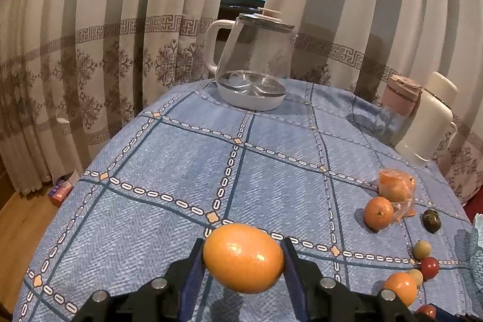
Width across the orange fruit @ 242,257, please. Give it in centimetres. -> 4.3 cm
